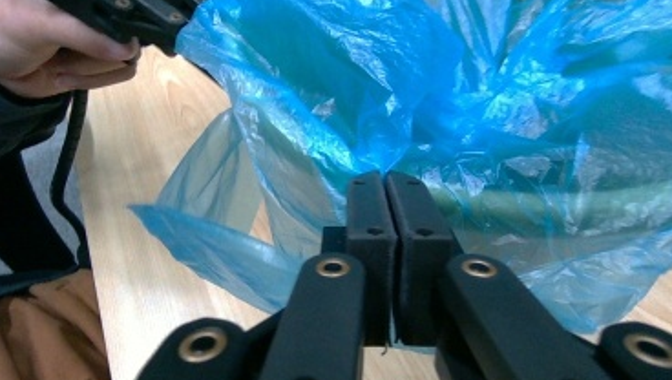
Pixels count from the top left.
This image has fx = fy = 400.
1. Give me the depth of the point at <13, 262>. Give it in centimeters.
around 49.7 centimeters
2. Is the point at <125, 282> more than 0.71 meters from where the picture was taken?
no
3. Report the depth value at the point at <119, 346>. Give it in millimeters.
around 291 millimeters
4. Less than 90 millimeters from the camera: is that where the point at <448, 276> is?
yes
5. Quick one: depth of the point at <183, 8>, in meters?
around 0.207 meters
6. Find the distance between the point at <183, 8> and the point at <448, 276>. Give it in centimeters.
around 20.2 centimeters
